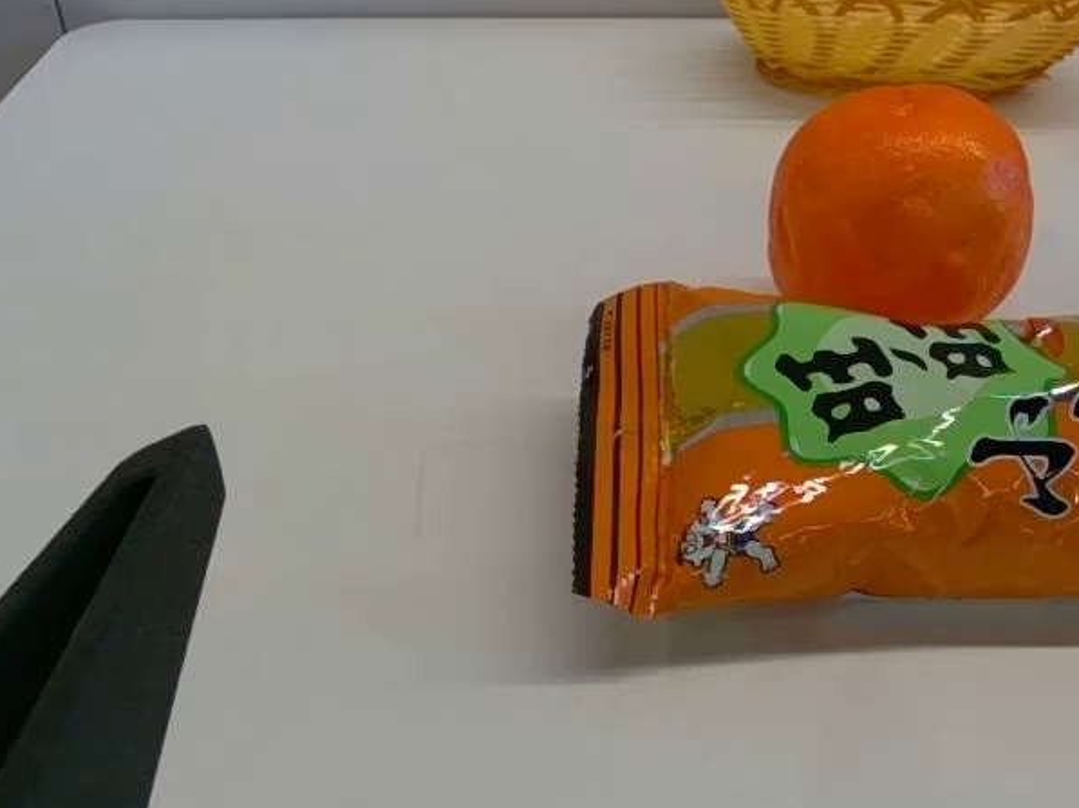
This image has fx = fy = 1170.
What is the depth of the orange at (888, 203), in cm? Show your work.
True span ≈ 7.2 cm
Edge pixels: (769, 203), (1032, 203)
Span in pixels = 1032 − 769 = 263 px
Depth = focal length × true span ÷ span in pixels = 1170 × 7.2 ÷ 263 = 32.0 cm
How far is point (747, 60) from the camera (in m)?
0.553
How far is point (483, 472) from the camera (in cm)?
31.8
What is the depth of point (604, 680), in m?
0.263
